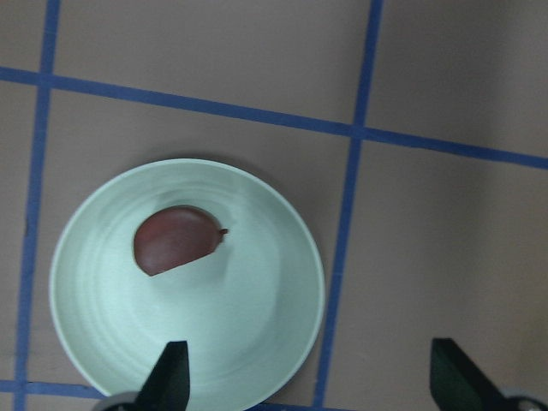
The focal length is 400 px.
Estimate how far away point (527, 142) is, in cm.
33.5
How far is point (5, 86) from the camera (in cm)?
29.4
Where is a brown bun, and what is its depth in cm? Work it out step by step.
Location: (175, 241)
Opposite edges: (133, 252), (216, 220)
Size in the image = sqrt((216 - 133)^2 + (252 - 220)^2) = 89 px
True size ≈ 6.3 cm
Depth = focal length * true size / size in the image = 400 * 6.3 / 89 = 28.3 cm
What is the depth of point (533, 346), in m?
0.35
